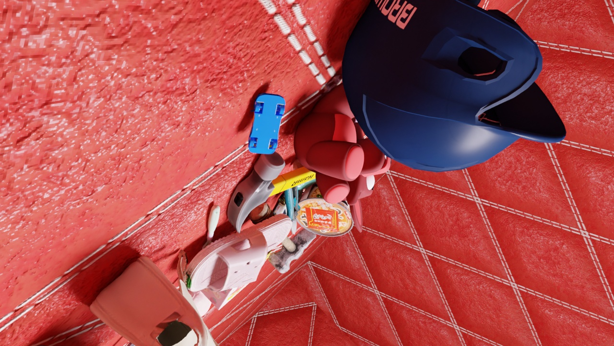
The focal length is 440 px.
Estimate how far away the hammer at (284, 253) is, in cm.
91.2
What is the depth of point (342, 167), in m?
0.595
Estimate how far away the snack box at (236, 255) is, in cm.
81.4
